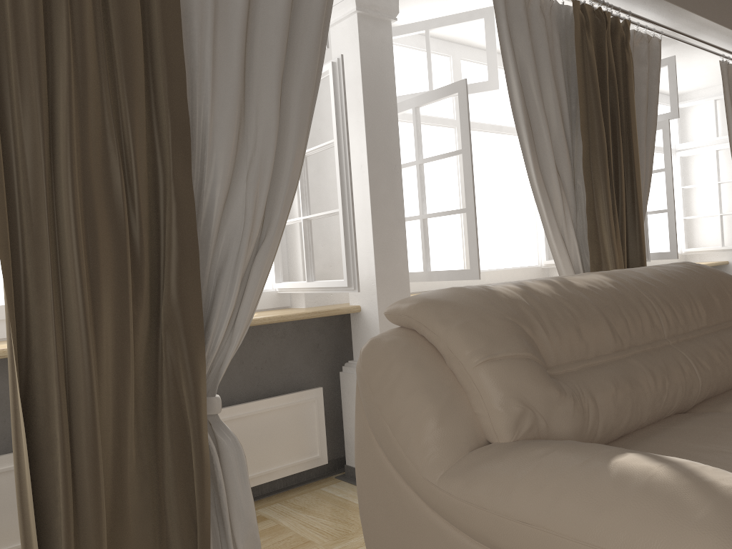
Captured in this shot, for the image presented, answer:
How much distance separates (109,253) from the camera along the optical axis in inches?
64.8

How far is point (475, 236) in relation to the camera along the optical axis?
2.88 m

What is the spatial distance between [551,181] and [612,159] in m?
0.50

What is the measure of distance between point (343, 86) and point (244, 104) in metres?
0.54

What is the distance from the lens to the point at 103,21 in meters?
1.68

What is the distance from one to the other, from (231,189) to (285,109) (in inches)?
13.7

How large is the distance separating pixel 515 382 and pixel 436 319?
26 cm

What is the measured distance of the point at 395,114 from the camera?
2.88 m

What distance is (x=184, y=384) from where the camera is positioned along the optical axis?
5.83 ft

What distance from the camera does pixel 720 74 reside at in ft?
16.6

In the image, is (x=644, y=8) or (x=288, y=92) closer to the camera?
(x=288, y=92)

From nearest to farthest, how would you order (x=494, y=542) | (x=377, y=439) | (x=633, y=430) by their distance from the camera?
(x=494, y=542), (x=377, y=439), (x=633, y=430)

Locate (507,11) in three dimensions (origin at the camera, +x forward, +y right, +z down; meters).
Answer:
(2.89, 0.64, -1.20)

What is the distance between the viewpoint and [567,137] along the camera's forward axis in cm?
312

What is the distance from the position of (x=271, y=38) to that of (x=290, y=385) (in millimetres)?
1535

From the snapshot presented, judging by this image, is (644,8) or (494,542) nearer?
(494,542)

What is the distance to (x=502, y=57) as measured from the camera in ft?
9.29

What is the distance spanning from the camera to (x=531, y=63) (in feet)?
9.57

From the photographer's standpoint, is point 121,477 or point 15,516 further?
point 15,516

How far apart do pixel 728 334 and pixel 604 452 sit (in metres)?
1.30

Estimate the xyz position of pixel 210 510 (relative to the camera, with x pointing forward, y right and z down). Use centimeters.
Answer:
(177, -43, 66)

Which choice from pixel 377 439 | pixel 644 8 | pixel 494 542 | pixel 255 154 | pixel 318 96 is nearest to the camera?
pixel 494 542

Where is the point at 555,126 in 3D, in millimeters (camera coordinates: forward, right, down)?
(3052, 910, -714)
